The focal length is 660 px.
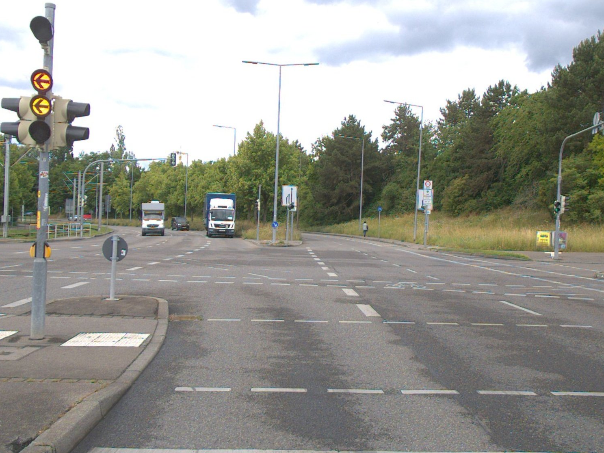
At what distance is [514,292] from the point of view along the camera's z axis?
1505 cm

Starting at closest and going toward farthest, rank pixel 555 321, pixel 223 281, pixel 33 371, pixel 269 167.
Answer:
pixel 33 371
pixel 555 321
pixel 223 281
pixel 269 167

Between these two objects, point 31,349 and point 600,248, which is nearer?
point 31,349

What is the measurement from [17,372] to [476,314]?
750 centimetres

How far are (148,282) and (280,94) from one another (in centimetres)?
2863

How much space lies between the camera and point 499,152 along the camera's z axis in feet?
202

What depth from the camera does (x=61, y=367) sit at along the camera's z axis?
654 cm

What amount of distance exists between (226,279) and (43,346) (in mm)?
9550

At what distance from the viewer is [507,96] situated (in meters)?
70.1

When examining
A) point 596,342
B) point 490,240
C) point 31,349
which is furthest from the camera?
point 490,240

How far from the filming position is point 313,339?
28.0 feet

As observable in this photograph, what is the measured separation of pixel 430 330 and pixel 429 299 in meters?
4.06

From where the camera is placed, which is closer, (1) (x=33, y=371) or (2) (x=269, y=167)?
(1) (x=33, y=371)

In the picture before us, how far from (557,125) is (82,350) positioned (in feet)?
174

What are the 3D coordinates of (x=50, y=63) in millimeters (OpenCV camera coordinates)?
(-3023, -1859, 7884)

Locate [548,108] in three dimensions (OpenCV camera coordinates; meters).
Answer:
(21.78, -9.93, 57.75)

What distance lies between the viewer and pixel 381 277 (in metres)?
19.0

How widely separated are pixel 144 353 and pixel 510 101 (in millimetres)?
66989

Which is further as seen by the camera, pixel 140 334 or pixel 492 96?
pixel 492 96

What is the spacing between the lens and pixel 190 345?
809cm

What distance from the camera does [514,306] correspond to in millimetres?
12190

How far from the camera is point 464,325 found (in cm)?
991

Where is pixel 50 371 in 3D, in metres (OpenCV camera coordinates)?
(-2.46, 1.34, 6.44)
